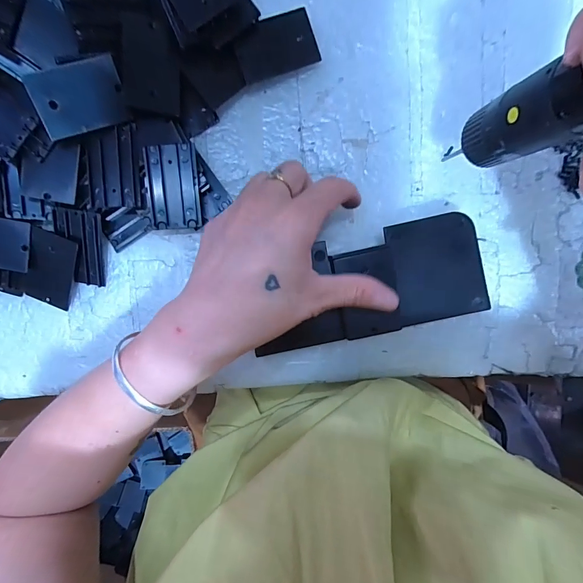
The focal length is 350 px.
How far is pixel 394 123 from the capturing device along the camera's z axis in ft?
0.891

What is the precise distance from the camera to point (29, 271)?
9.67 inches

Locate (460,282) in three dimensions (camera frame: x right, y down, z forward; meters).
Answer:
(0.115, -0.004, 0.254)

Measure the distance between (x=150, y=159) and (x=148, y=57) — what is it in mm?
62

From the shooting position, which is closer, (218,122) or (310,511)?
(310,511)

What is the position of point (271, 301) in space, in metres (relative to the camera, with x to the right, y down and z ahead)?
(-0.011, 0.006, 0.182)

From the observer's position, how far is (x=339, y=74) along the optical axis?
0.268m

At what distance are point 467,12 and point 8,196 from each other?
0.341 meters

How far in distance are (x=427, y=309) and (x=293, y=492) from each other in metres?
0.157

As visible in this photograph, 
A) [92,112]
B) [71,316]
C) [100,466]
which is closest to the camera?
[100,466]

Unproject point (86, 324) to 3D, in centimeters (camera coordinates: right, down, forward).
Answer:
(-16.4, 2.7, 26.2)

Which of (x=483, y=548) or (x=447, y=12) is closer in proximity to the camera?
(x=483, y=548)

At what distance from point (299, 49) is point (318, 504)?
28.4 cm

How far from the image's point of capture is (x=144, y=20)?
0.238m

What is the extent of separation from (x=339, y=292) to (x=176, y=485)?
0.208 meters

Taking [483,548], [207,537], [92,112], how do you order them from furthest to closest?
[92,112] → [207,537] → [483,548]

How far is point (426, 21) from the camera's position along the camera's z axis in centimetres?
27.1

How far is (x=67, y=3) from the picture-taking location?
0.224m

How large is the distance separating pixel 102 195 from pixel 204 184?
72 mm

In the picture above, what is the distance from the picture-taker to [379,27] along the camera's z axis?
10.60 inches

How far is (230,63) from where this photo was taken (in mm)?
251

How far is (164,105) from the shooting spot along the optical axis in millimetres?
242

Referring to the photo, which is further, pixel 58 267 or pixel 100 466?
pixel 58 267
